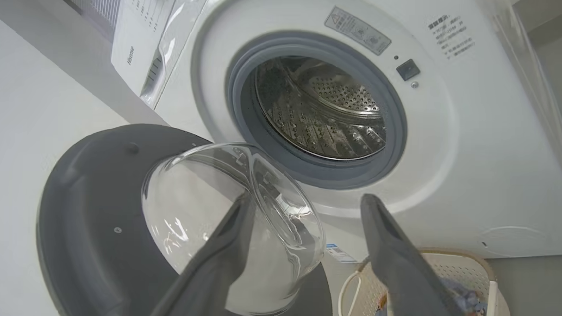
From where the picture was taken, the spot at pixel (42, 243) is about 251 millimeters away.
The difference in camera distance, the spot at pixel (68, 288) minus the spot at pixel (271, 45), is -166 millimeters.
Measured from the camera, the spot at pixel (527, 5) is 930 millimeters away.
